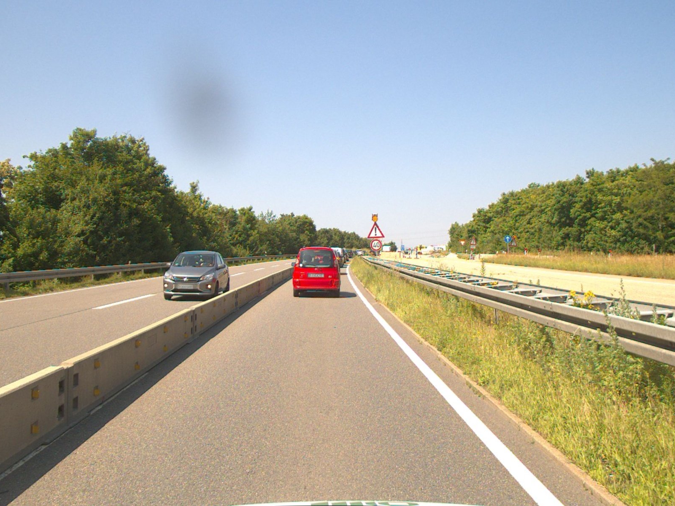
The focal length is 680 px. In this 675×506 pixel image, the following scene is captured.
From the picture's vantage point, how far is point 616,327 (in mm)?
6572

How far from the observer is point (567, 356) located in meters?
6.68

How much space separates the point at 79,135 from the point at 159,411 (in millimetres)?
41725

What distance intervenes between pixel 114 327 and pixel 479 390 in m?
8.73

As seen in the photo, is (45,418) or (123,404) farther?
(123,404)

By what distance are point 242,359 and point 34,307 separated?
10943 millimetres

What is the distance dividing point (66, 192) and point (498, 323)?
3318 cm

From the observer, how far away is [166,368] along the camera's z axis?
29.4 ft

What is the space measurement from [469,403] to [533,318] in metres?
2.26

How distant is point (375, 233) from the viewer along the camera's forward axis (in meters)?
43.6

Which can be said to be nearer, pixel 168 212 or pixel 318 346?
pixel 318 346

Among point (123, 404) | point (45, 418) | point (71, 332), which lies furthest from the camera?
point (71, 332)

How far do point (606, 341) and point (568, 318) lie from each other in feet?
3.75

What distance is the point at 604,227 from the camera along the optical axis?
258 ft

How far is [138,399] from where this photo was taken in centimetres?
706

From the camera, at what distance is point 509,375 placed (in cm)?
742

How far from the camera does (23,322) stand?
14.3 meters

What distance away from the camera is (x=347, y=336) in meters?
12.4

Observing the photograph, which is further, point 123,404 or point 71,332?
point 71,332

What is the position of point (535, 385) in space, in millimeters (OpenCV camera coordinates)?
(1911, 1221, 6625)

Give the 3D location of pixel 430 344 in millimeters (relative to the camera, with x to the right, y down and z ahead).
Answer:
(1516, 1422, 11087)

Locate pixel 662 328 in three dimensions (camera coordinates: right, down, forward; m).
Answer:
(2.92, 0.64, 6.16)

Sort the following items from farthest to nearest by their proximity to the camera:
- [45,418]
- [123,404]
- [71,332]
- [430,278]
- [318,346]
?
[430,278], [71,332], [318,346], [123,404], [45,418]
